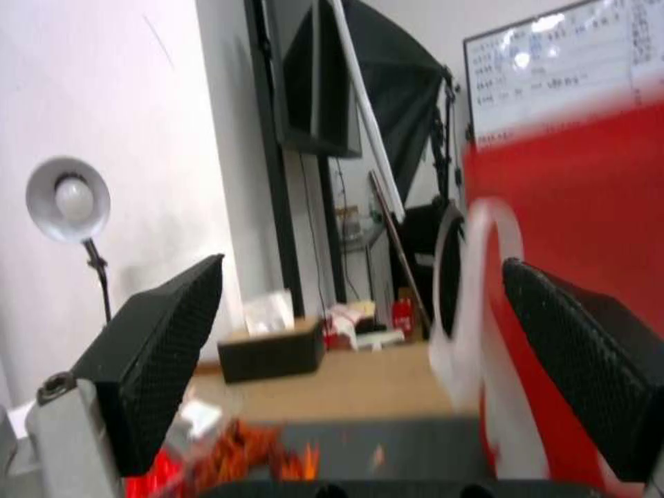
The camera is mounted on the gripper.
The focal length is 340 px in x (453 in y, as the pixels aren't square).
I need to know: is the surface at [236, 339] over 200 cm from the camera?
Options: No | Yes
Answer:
No
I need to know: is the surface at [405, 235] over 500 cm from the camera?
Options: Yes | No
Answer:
No
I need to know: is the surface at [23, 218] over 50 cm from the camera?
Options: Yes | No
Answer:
Yes
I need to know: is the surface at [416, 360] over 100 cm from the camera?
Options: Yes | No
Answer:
No
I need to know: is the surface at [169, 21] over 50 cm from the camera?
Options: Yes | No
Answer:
Yes
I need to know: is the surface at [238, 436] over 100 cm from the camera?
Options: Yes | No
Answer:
No
